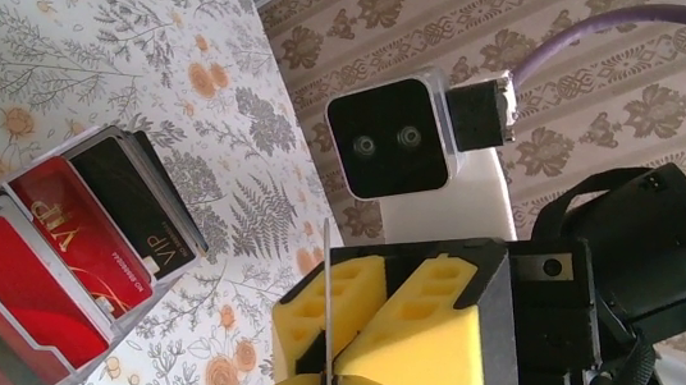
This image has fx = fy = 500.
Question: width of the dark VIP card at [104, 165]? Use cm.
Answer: 2.5 cm

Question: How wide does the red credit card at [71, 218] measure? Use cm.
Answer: 3.2 cm

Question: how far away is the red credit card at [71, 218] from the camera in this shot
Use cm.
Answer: 26.0 cm

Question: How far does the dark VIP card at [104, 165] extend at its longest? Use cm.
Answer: 8.5 cm

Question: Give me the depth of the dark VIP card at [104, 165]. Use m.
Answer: 0.272 m

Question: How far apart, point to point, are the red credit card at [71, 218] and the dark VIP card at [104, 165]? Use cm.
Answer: 3.4 cm

